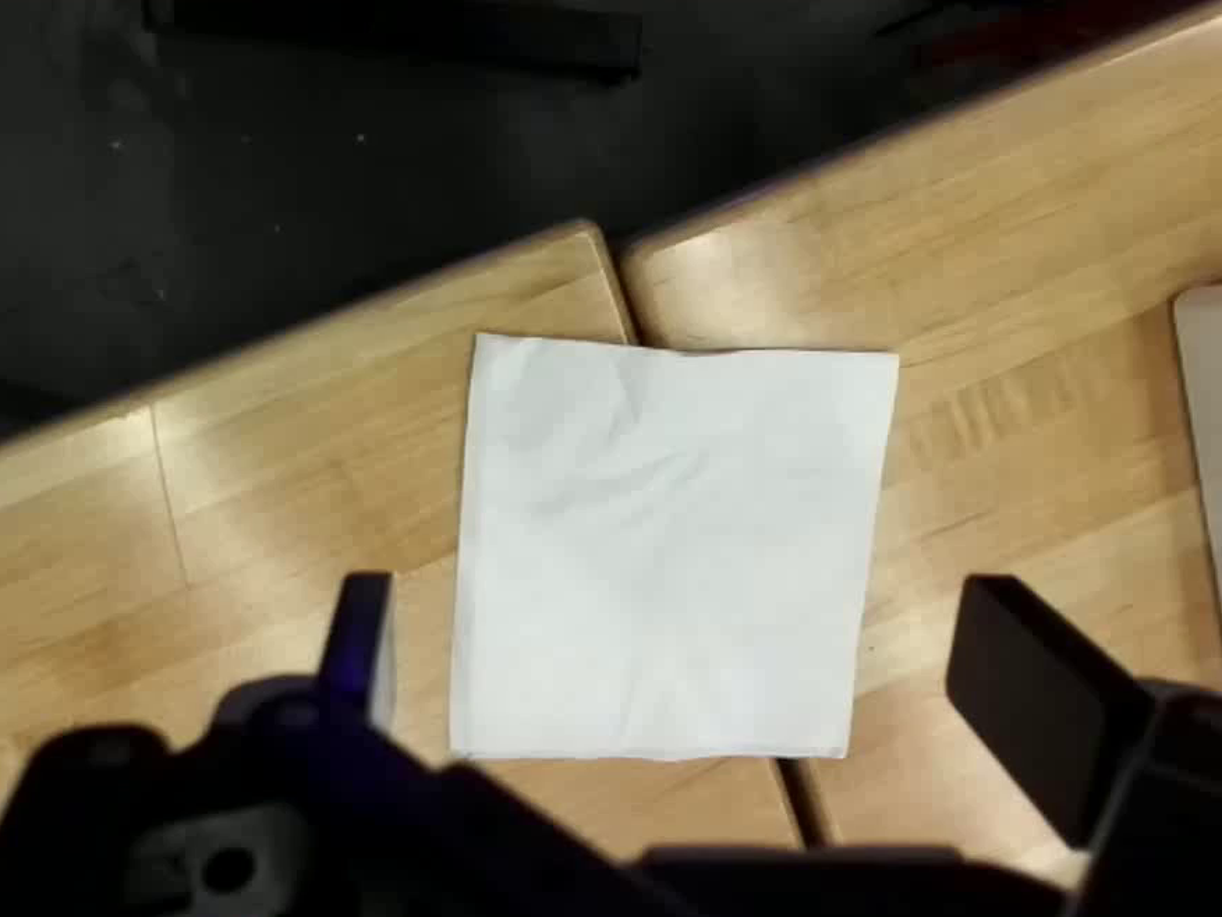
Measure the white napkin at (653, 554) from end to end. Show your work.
Physical size ≈ 16.6 cm
Edge pixels: (459, 546), (870, 565)
Apparent size = √((870 - 459)² + (565 - 546)²) = 411 px
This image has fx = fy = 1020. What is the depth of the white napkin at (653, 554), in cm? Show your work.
Distance = focal length × physical size / apparent size = 1020 × 16.6 / 411 = 41.2 cm
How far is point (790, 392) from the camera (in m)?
0.39
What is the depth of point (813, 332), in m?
0.39
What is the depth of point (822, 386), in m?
0.39
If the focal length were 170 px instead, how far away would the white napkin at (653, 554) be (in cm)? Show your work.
Distance = focal length × physical size / apparent size = 170 × 16.6 / 411 = 6.9 cm
